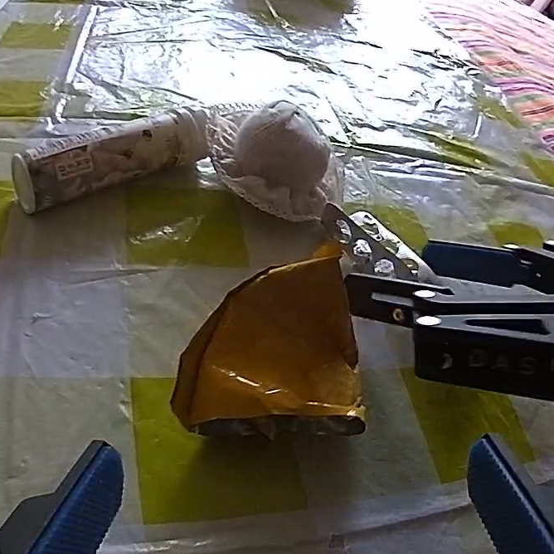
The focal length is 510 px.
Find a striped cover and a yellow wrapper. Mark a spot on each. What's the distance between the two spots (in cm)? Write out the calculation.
Striped cover: pixel (551, 110), depth ≈ 57.6 cm
Yellow wrapper: pixel (269, 365), depth ≈ 16.4 cm
Gap across the image ≈ 44.3 cm
Depth gap = 57.6 - 16.4 = 41.2 cm
Distance = √(gap across the image² + depth gap²) = √(44.3² + 41.2²) = 60.5 cm
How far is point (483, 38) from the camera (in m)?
0.731
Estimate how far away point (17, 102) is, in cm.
26.2
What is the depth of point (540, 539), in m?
0.078
